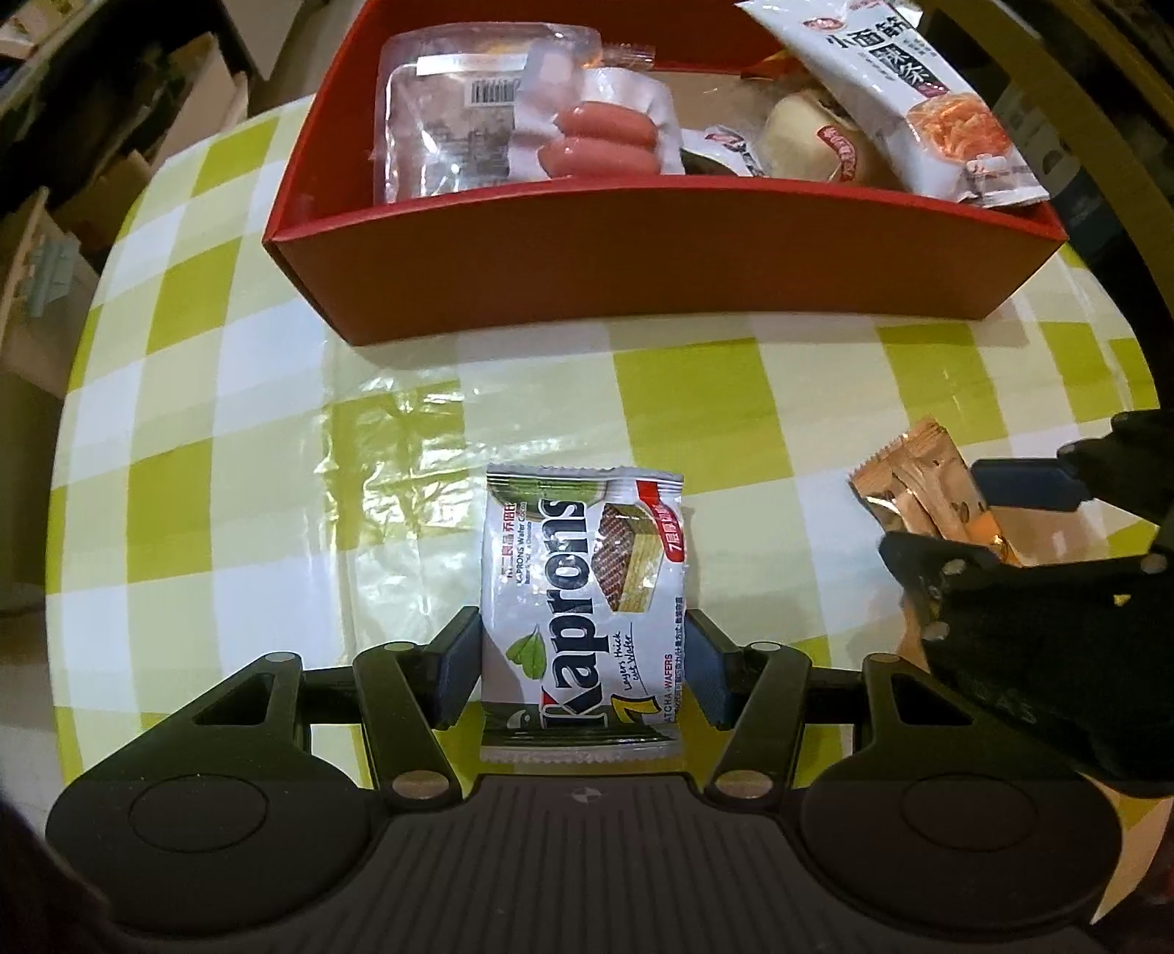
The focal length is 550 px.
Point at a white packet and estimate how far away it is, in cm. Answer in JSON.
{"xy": [580, 551], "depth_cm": 14.8}
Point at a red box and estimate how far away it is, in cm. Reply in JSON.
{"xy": [519, 253], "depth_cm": 15.5}
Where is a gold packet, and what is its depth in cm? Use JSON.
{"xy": [915, 485], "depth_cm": 16.9}
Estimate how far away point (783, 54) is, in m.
0.193
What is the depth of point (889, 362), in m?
0.190
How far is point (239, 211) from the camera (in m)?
0.219
